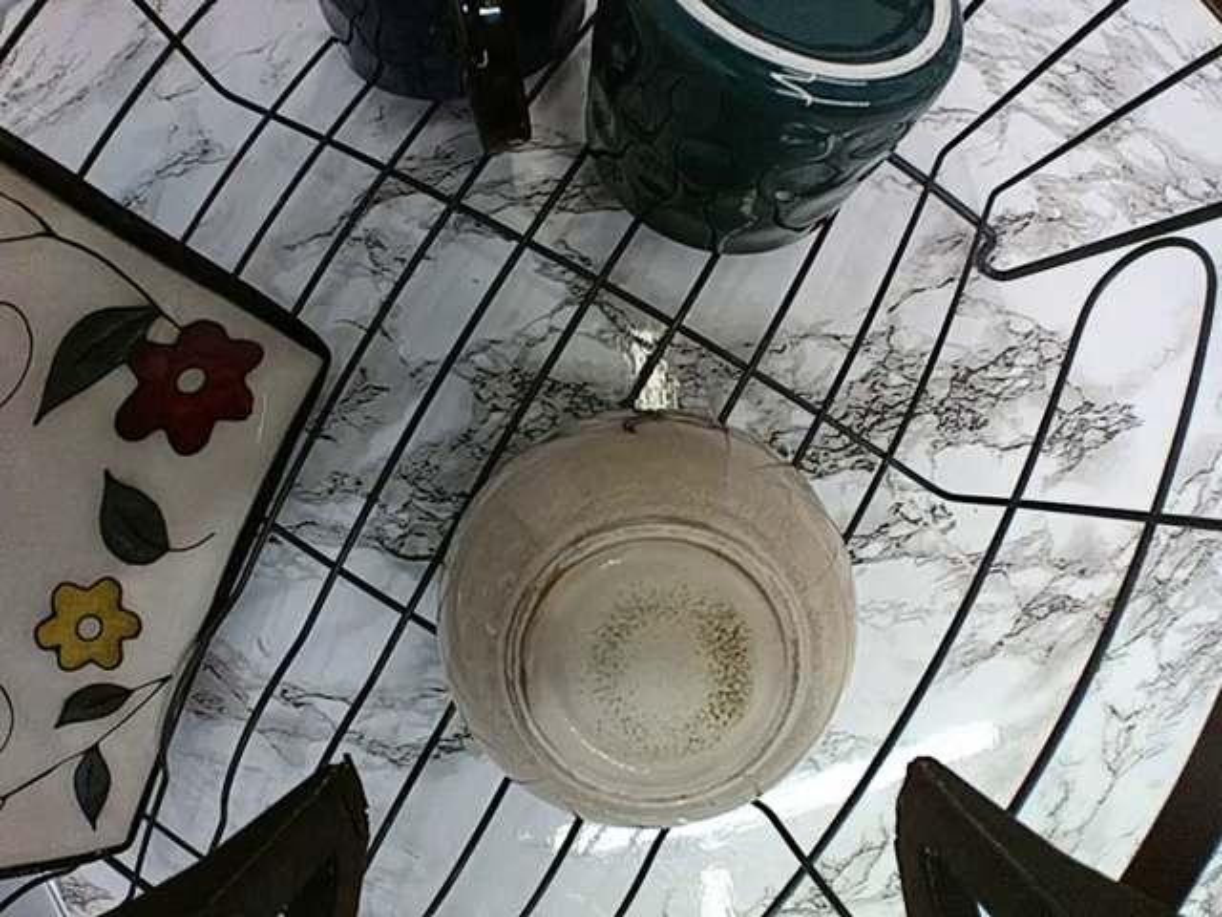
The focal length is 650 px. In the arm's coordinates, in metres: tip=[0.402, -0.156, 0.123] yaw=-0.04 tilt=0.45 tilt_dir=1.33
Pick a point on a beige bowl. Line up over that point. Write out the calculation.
Beige bowl: at (646, 602)
Spot straight below the gripper: (615, 738)
Error right in the image: about 0.007 m
Error up in the image: about 0.028 m
Image right, in the arm's axes = (cos(yaw), sin(yaw)) = (cos(-0.04), sin(-0.04)) = (0.999, -0.040)
Image up, in the arm's axes = (-sin(yaw), cos(yaw)) = (0.040, 0.999)
Move = error right * image right + error up * image up = 0.007 * (0.999, -0.040) + 0.028 * (0.040, 0.999) = (0.008, 0.028) m
Goal = tip + move = (0.402, -0.156) + (0.008, 0.028) = (0.410, -0.128) m
Length of the move = sqrt(0.008^2 + 0.028^2) = 0.029 m
Lined up before the move (within 0.02 m)? 0.029 >= 0.02, so no
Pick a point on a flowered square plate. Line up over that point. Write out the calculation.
Flowered square plate: at (159, 386)
Spot straight below the gripper: (615, 738)
Error right in the image: about -0.116 m
Error up in the image: about 0.077 m
Image right, in the arm's axes = (cos(yaw), sin(yaw)) = (cos(-0.04), sin(-0.04)) = (0.999, -0.040)
Image up, in the arm's axes = (-sin(yaw), cos(yaw)) = (0.040, 0.999)
Move = error right * image right + error up * image up = -0.116 * (0.999, -0.040) + 0.077 * (0.040, 0.999) = (-0.113, 0.082) m
Goal = tip + move = (0.402, -0.156) + (-0.113, 0.082) = (0.289, -0.074) m
Length of the move = sqrt((-0.113)^2 + 0.082^2) = 0.140 m
Lined up before the move (within 0.02 m)? 0.140 >= 0.02, so no
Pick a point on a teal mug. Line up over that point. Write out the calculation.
Teal mug: at (739, 115)
Spot straight below the gripper: (615, 738)
Error right in the image: about 0.027 m
Error up in the image: about 0.125 m
Image right, in the arm's axes = (cos(yaw), sin(yaw)) = (cos(-0.04), sin(-0.04)) = (0.999, -0.040)
Image up, in the arm's axes = (-sin(yaw), cos(yaw)) = (0.040, 0.999)
Move = error right * image right + error up * image up = 0.027 * (0.999, -0.040) + 0.125 * (0.040, 0.999) = (0.032, 0.124) m
Goal = tip + move = (0.402, -0.156) + (0.032, 0.124) = (0.434, -0.032) m
Length of the move = sqrt(0.032^2 + 0.124^2) = 0.128 m
Lined up before the move (within 0.02 m)? 0.128 >= 0.02, so no
